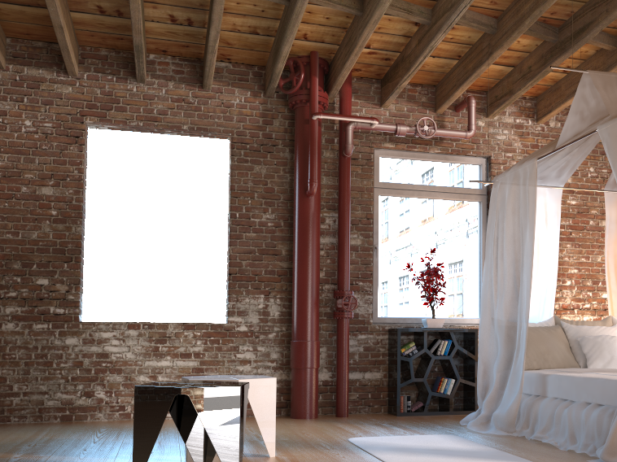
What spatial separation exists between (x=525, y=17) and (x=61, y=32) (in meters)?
3.64

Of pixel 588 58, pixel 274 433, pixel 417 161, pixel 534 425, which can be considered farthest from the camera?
pixel 417 161

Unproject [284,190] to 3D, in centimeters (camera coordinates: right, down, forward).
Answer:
(-23, -38, 709)

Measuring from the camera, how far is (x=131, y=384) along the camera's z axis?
6.57m

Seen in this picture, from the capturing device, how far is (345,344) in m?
6.73

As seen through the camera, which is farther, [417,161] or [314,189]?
[417,161]

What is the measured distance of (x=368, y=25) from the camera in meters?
5.77

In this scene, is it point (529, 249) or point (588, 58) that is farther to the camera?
point (588, 58)

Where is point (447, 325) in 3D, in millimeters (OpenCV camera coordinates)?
(1420, 966, 7208)

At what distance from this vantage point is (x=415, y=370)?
7079mm

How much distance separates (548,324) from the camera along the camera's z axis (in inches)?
236

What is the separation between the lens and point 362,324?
23.1ft

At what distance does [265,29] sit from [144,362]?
314cm

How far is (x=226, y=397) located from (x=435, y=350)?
3727 mm

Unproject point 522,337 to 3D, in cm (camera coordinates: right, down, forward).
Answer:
(163, 80, 530)

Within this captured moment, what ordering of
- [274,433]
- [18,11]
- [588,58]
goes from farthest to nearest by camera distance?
[588,58] → [18,11] → [274,433]

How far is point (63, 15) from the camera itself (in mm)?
5944

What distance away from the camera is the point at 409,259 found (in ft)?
24.1

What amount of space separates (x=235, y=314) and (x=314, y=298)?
2.52 ft

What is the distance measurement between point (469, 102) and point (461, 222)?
1.23m

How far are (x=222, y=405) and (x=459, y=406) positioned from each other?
13.6 feet

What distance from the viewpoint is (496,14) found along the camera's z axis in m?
6.07

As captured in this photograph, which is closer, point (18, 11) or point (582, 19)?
point (582, 19)
